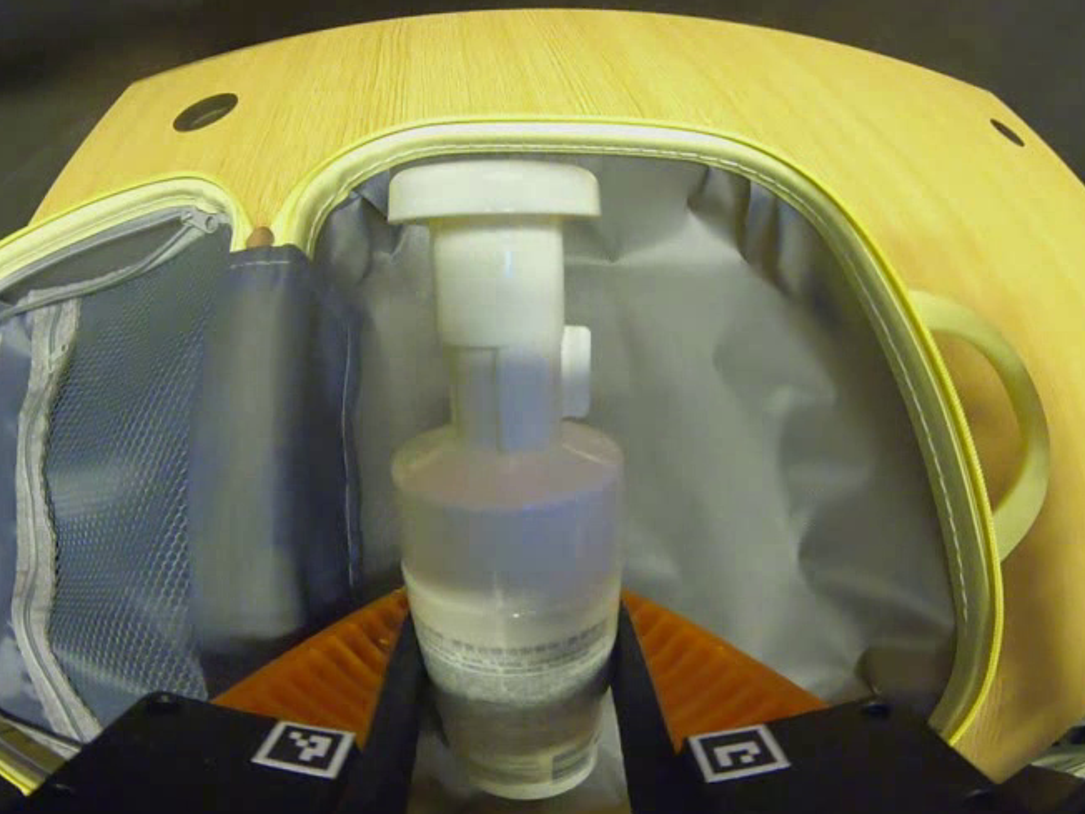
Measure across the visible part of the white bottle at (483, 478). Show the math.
Actual span ≈ 4.1 cm
Edges: (395, 480), (619, 477)
Span in pixels = √((619 - 395)² + (480 - 477)²) = 224 px
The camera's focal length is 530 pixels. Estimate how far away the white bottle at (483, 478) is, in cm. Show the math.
Depth = focal length × actual span / span in pixels = 530 × 4.1 / 224 = 9.7 cm
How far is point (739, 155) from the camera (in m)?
0.19
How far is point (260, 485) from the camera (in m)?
0.13
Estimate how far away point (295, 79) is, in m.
0.36
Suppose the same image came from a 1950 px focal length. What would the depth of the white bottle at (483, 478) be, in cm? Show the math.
Depth = focal length × actual span / span in pixels = 1950 × 4.1 / 224 = 35.7 cm
